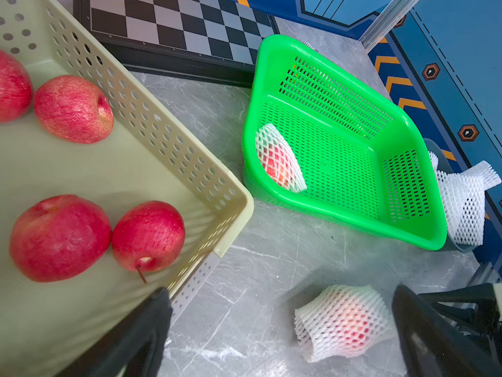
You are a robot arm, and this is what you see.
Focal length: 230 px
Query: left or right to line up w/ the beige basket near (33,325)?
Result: left
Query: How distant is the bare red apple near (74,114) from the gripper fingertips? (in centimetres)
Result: 24.7 cm
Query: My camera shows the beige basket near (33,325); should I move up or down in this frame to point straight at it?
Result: down
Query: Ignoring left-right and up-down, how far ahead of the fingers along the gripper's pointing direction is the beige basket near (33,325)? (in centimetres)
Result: 4.9 cm
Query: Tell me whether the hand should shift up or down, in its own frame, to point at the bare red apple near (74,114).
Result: up
